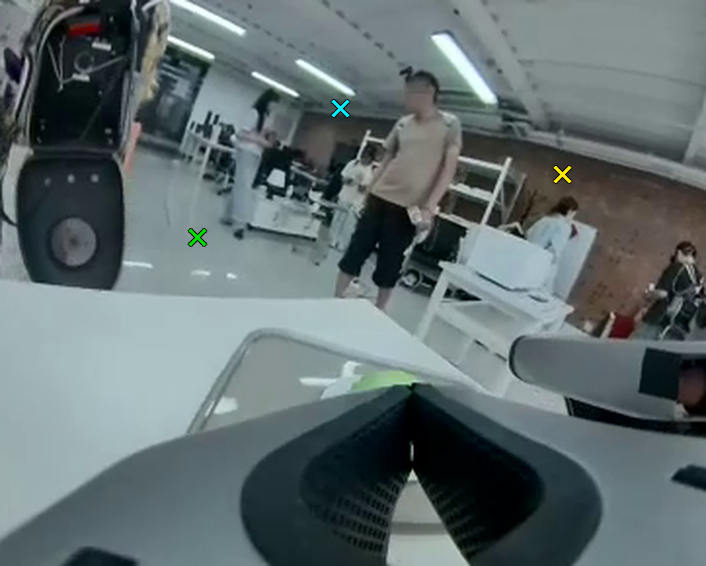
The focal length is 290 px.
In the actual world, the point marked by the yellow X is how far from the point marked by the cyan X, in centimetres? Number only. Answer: 434
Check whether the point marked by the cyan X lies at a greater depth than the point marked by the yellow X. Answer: yes
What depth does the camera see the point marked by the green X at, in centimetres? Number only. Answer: 280
